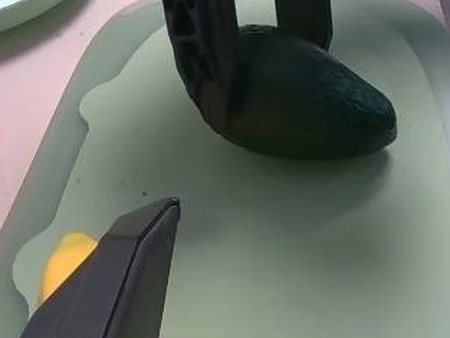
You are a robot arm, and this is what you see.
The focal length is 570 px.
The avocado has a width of 4.2 cm.
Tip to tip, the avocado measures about 6.3 cm.
